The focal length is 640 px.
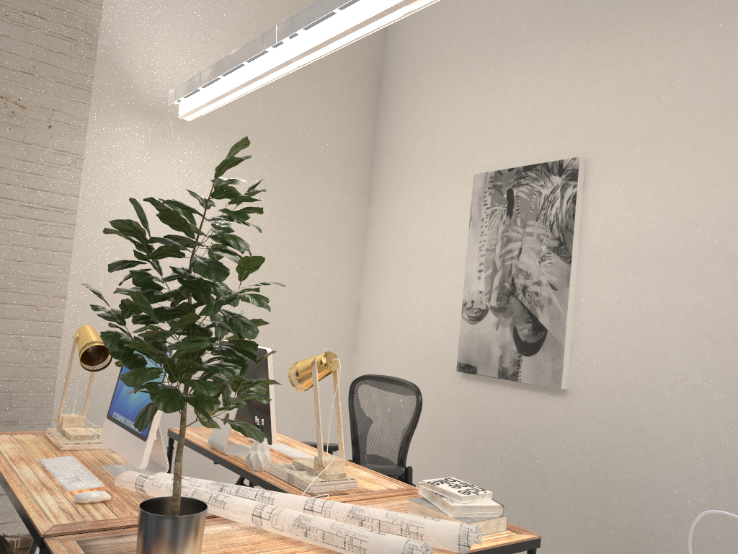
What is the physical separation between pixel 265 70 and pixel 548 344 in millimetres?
1915

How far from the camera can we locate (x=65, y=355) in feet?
11.4

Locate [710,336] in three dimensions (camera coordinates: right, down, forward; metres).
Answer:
(1.45, 0.21, 2.71)

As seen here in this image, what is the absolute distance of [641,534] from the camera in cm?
285

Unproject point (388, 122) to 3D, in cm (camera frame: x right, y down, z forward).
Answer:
(14, -120, 465)

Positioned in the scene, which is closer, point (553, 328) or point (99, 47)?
point (553, 328)

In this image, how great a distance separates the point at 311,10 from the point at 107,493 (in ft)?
5.89

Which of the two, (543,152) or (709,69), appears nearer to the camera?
(709,69)

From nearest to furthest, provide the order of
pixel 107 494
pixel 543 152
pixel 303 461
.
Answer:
pixel 107 494
pixel 303 461
pixel 543 152

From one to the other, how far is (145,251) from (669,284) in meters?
2.31

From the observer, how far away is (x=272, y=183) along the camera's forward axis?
13.9 ft

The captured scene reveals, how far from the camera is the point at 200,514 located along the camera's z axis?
152cm

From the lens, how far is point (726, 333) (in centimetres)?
266

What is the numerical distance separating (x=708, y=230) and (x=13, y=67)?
3457 mm

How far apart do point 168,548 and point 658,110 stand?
9.13 feet

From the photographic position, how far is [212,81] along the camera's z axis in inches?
123

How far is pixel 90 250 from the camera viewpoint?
139 inches

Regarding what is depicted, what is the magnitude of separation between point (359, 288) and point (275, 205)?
0.89 meters

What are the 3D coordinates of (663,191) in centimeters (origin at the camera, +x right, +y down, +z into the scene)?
(136, -44, 294)

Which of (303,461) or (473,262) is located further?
(473,262)

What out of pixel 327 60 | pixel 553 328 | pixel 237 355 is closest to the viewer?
pixel 237 355

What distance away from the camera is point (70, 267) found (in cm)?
348

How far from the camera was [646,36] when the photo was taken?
10.2ft
